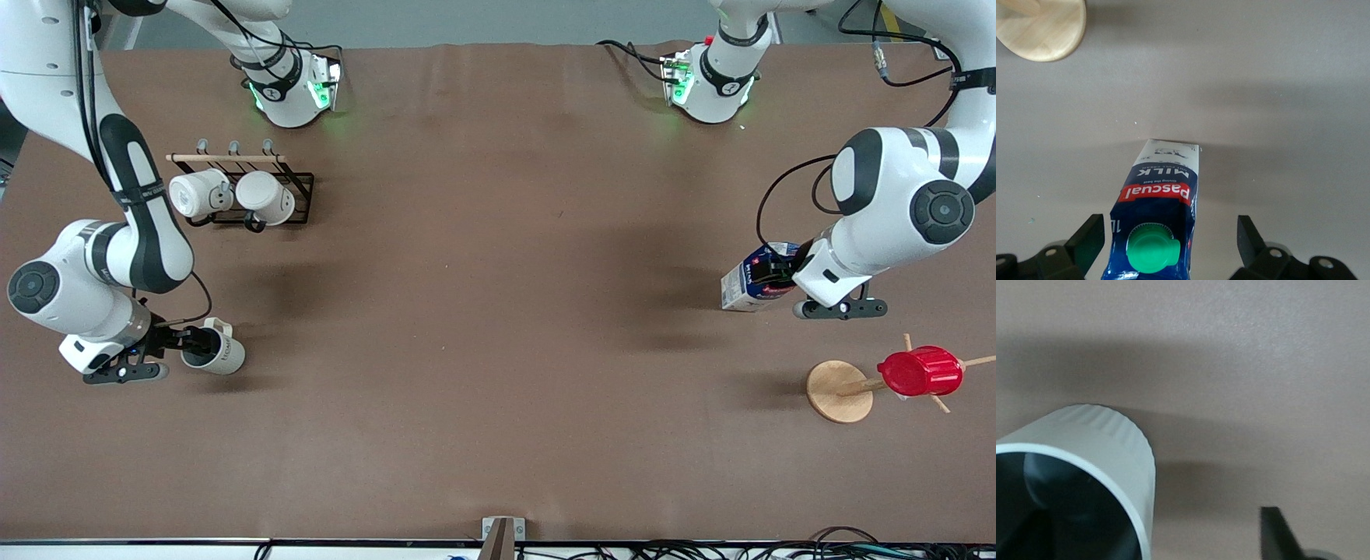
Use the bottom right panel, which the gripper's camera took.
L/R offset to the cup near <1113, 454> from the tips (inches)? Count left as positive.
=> +0.6
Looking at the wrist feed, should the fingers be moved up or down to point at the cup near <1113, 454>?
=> up
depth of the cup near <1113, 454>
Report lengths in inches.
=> 5.7
